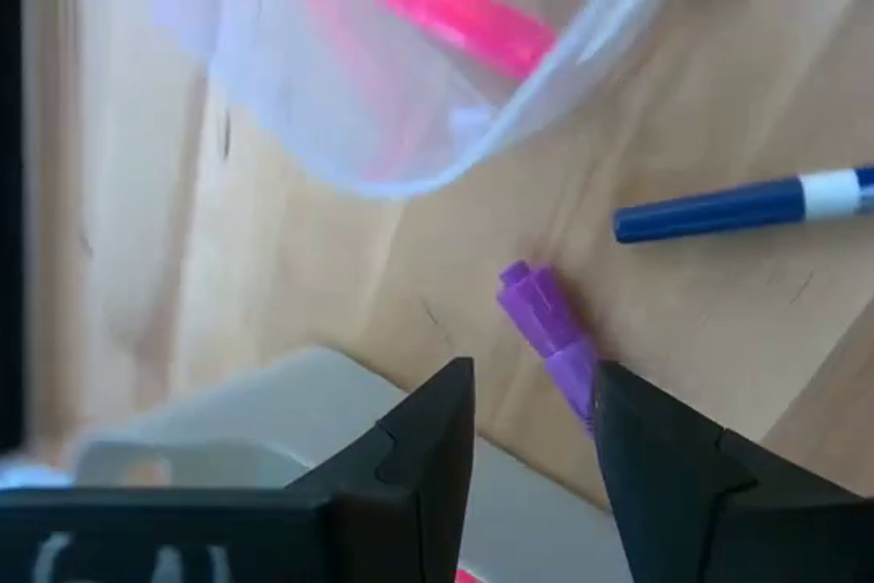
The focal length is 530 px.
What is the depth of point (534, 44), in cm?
14.3
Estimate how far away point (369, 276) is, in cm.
18.5
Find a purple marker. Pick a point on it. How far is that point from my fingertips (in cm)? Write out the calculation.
Where the fingertips would meet: at (542, 388), depth ≈ 11.0 cm
Purple marker: at (531, 298), depth ≈ 15.7 cm
Ahead = object depth − fingertip depth = 15.7 − 11.0 = 4.7 cm
Right of the fingertips ≈ 0.1 cm
Down from the fingertips ≈ -1.8 cm
Distance = √(ahead² + right² + down²) = √(4.7² + 0.1² + (-1.8)²) = 5.0 cm
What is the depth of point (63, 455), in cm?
26.3
